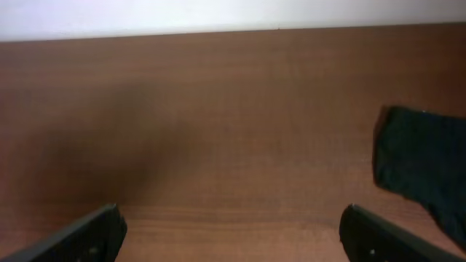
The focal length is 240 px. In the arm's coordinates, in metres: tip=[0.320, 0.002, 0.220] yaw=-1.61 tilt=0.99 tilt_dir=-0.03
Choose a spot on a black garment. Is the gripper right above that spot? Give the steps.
Black garment: pixel (419, 148)
Going straight down, the gripper lands at: (234, 257)
Error right in the image: about 0.276 m
Error up in the image: about 0.142 m
Image right, in the arm's axes = (cos(yaw), sin(yaw)) = (cos(-1.61), sin(-1.61)) = (-0.039, -0.999)
Image up, in the arm's axes = (-sin(yaw), cos(yaw)) = (0.999, -0.039)
Move = error right * image right + error up * image up = 0.276 * (-0.039, -0.999) + 0.142 * (0.999, -0.039) = (0.131, -0.281) m
Target = tip + move = (0.320, 0.002) + (0.131, -0.281) = (0.451, -0.279) m
Distance to move = sqrt(0.131^2 + (-0.281)^2) = 0.310 m
Lined up (within 0.02 m)? 0.310 >= 0.02, so no
